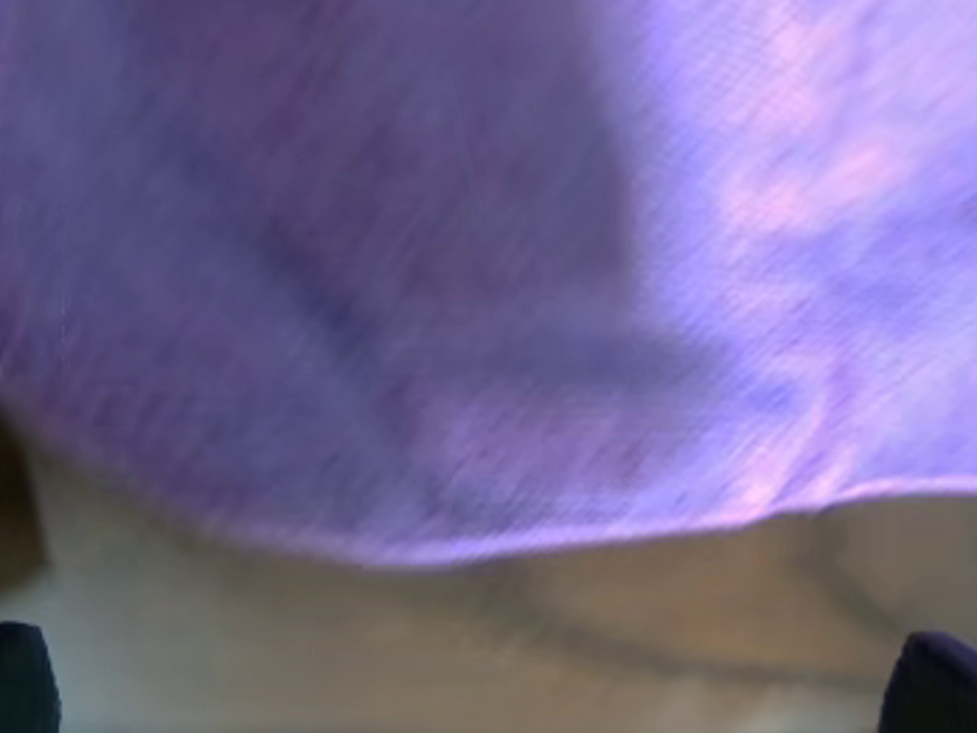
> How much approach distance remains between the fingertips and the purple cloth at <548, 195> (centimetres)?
6.3 cm
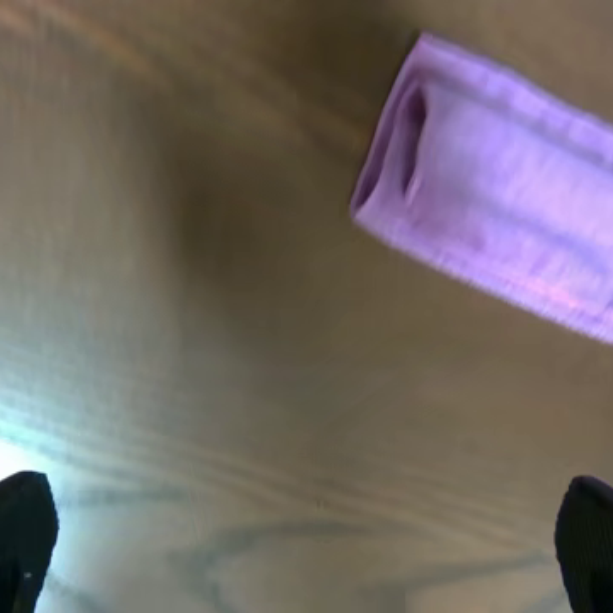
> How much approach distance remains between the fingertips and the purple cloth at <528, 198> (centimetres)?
21.3 cm
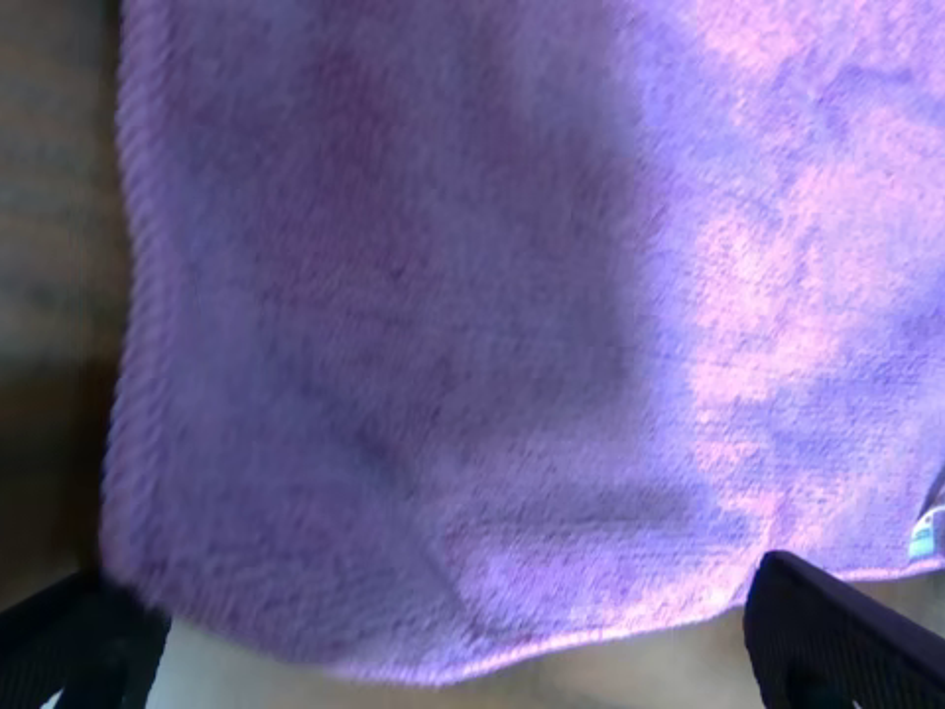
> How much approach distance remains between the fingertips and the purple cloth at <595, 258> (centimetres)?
5.2 cm
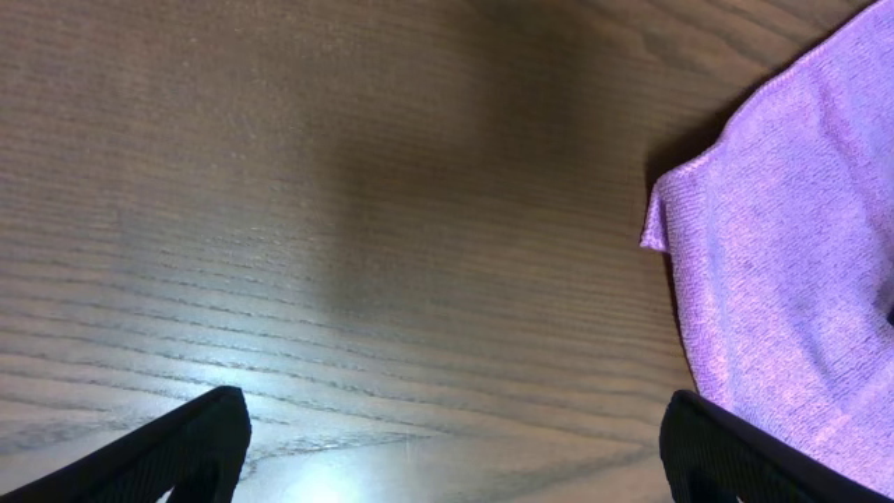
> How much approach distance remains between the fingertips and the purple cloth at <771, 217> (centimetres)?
13.3 cm
